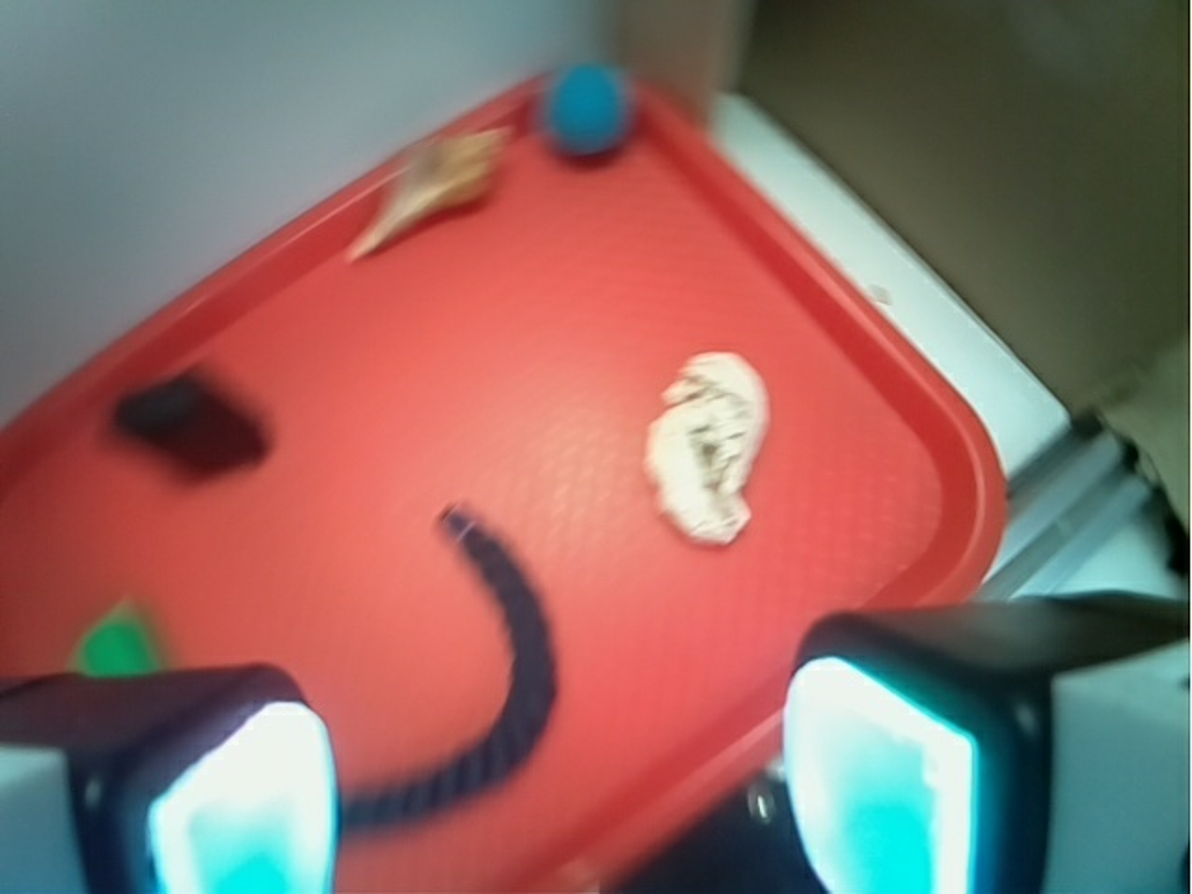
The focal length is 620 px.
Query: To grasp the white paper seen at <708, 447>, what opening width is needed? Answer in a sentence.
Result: A gripper closing on the white paper seen at <708, 447> needs an opening of about 0.043 meters.
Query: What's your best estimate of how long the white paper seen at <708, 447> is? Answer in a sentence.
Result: At its longest, the white paper seen at <708, 447> measures roughly 0.078 meters.
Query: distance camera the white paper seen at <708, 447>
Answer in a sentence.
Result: The depth of the white paper seen at <708, 447> is 0.239 meters.
